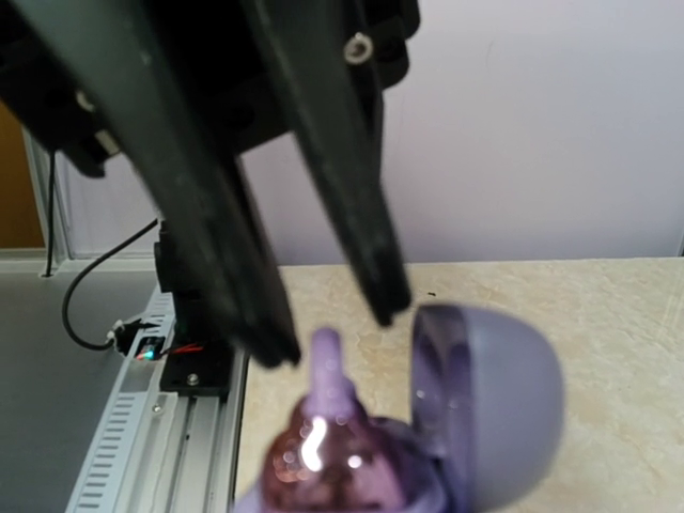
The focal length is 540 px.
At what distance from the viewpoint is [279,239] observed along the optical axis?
0.800 metres

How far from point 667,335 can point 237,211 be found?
0.691 metres

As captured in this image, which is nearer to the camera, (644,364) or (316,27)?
(316,27)

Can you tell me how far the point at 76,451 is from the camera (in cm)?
43.9

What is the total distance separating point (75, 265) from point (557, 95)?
736 mm

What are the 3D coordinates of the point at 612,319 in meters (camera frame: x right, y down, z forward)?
(0.348, 0.078, 0.640)

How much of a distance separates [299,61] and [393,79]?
0.074m

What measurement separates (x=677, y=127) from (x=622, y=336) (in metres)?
0.386

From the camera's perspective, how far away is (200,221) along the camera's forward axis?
6.5 centimetres

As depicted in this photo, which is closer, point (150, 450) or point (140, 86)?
point (140, 86)

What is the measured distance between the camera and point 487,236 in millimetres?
821

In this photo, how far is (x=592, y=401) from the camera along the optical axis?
1.663ft

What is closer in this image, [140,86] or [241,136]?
[140,86]

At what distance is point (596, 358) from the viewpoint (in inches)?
22.43

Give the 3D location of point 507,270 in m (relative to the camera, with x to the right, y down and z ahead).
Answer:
(0.242, 0.020, 0.754)

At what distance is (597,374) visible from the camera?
54.4 centimetres

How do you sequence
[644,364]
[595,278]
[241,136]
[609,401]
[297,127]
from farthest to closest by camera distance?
[595,278] > [644,364] > [609,401] > [241,136] > [297,127]

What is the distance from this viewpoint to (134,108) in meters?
0.068

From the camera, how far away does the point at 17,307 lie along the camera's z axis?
0.642 meters

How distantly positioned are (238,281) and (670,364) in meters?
0.637

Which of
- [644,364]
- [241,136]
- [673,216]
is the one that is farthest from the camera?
[673,216]

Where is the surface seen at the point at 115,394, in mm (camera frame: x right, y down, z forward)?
(-218, 136, 508)

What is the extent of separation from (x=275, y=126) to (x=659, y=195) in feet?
2.874
